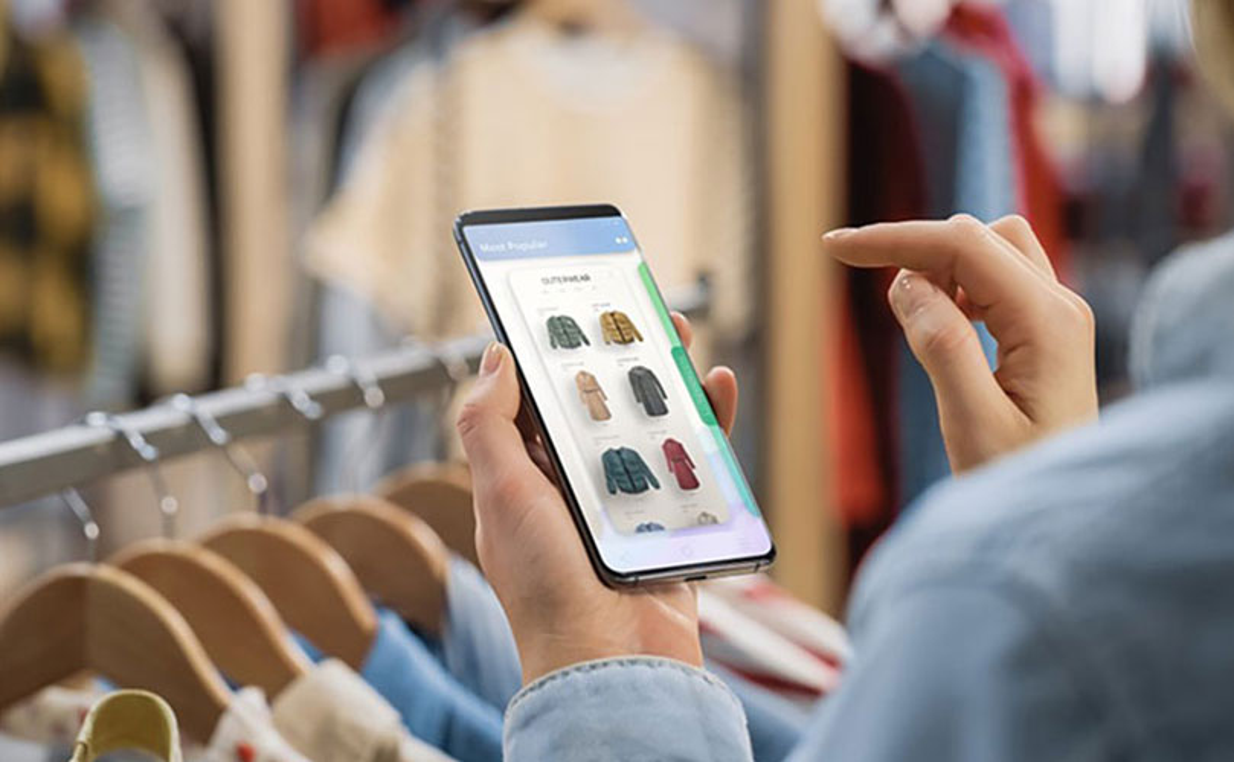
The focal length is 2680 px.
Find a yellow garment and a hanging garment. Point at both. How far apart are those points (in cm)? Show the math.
Yellow garment: pixel (545, 157), depth: about 353.7 cm
Hanging garment: pixel (868, 308), depth: about 357.0 cm
Gap across the image: about 47.4 cm
Depth gap = 357.0 - 353.7 = 3.3 cm
Total distance = sqrt(gap across the image^2 + depth gap^2) = sqrt(47.4^2 + 3.3^2) = 47.5 cm
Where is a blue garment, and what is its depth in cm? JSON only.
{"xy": [952, 188], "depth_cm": 352.6}
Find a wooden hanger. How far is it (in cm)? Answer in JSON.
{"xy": [220, 611], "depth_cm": 215.5}
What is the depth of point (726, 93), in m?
3.584
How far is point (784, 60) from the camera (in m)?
3.582
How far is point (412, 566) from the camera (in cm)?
227.3
